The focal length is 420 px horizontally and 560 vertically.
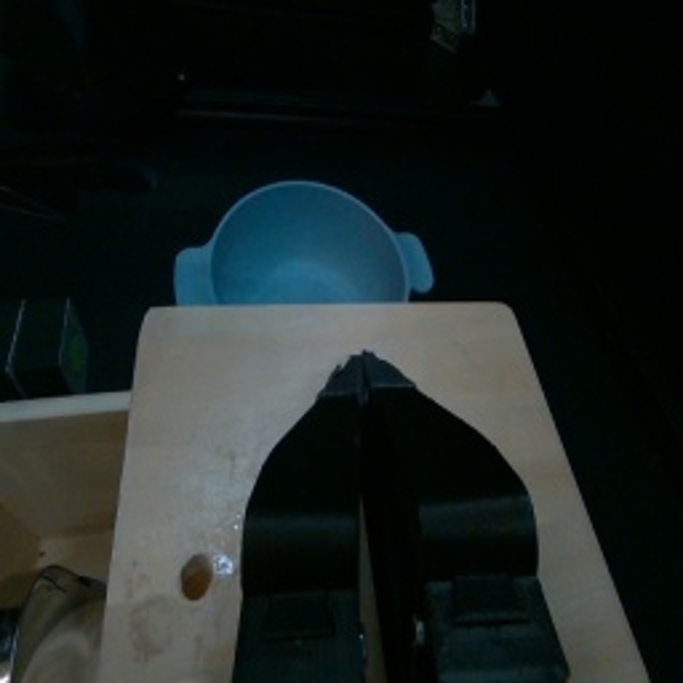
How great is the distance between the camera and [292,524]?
73mm

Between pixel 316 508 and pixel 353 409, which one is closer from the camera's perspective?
pixel 316 508

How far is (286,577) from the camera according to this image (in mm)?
72

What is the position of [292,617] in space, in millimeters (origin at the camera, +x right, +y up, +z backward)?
(-8, -35, -70)

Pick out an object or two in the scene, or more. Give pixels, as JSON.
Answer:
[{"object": "blue-grey bowl", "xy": [294, 254]}]

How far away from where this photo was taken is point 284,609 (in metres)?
0.071

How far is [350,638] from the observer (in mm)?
68

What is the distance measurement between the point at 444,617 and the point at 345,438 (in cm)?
3.6

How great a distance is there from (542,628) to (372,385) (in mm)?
64

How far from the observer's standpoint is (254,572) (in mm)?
72

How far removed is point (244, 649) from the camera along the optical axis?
0.067 meters

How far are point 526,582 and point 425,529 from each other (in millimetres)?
19

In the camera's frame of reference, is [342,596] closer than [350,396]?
Yes

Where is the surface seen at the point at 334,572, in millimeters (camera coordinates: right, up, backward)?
(-1, -30, -71)

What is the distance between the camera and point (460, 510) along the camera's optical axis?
0.073 meters

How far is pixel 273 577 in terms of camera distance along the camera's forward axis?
0.072 metres
